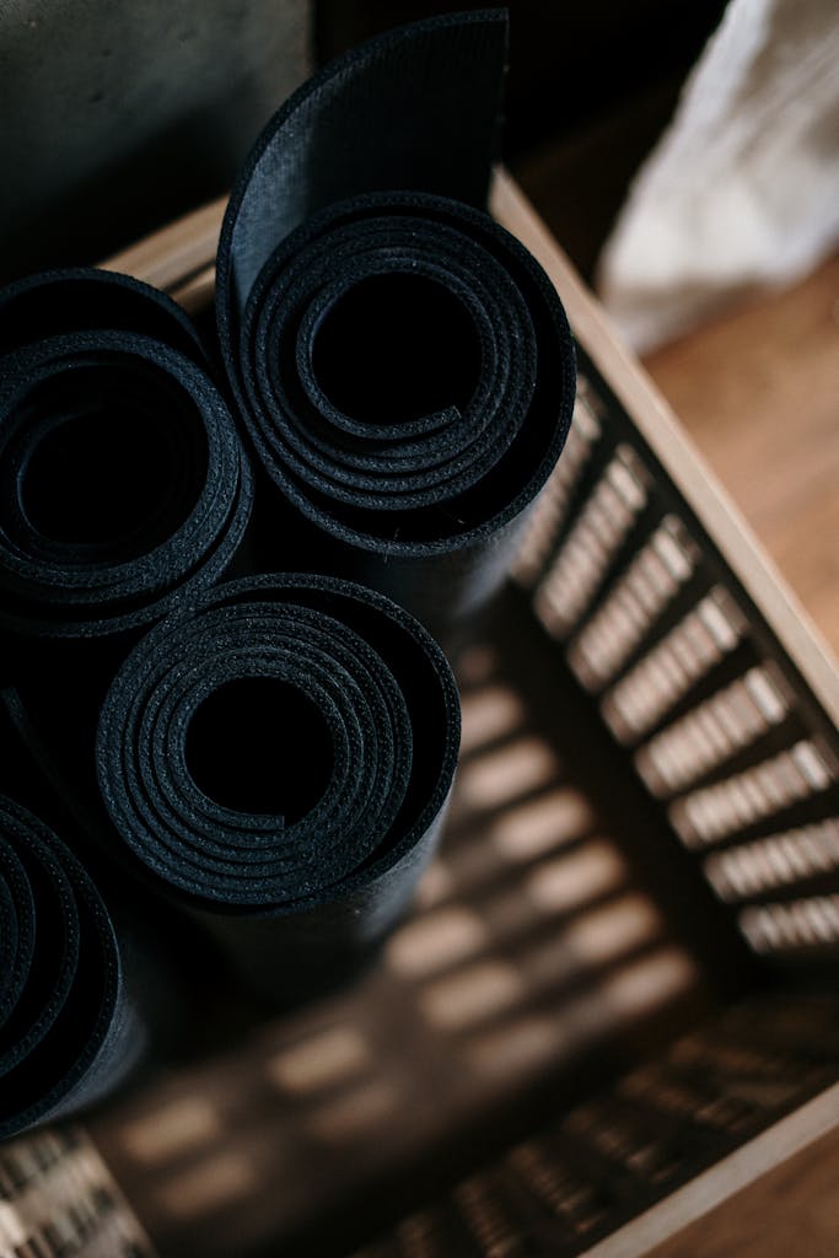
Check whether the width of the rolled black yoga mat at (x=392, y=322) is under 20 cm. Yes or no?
yes
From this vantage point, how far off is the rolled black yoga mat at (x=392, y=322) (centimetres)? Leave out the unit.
62.9
